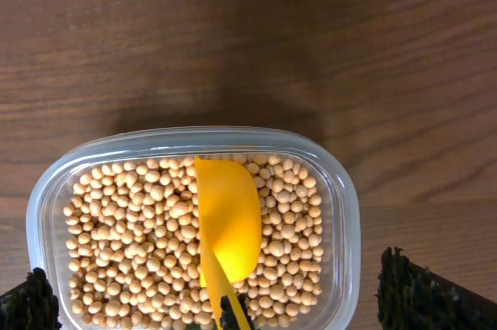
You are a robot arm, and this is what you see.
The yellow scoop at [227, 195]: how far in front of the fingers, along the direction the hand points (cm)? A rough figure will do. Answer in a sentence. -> Along the tool axis, the yellow scoop at [227, 195] sits beyond the tool tip by 6 centimeters.
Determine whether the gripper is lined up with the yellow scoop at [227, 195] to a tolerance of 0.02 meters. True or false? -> True
